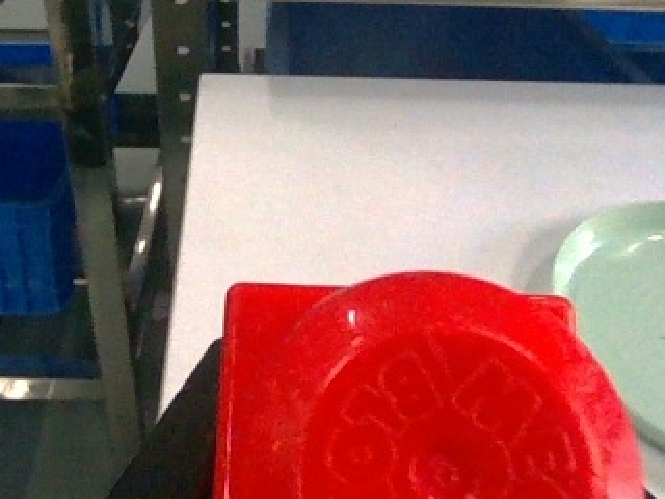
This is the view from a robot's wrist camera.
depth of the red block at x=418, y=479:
6 centimetres.
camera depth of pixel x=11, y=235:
101 centimetres.
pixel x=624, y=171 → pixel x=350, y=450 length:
55 centimetres.
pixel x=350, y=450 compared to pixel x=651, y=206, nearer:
Pixel x=350, y=450.
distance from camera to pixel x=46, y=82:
76 centimetres.
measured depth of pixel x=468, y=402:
7 centimetres.
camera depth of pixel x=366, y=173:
55 centimetres.
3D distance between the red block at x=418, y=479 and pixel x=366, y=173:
49 centimetres.
